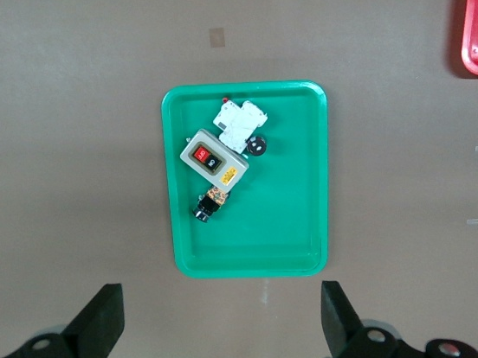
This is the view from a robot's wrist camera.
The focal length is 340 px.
Relative to the end effector, the dark round capacitor near (256,147) falls on the right.
In the camera picture, the vertical way to aim at the dark round capacitor near (256,147) is up.
From the hand's current position, the green tray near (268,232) is to the right.
Along the tool axis, the dark round capacitor near (256,147) sits beyond the tool tip by 36.0cm.
The distance between the lens and the green tray is 59.6cm.
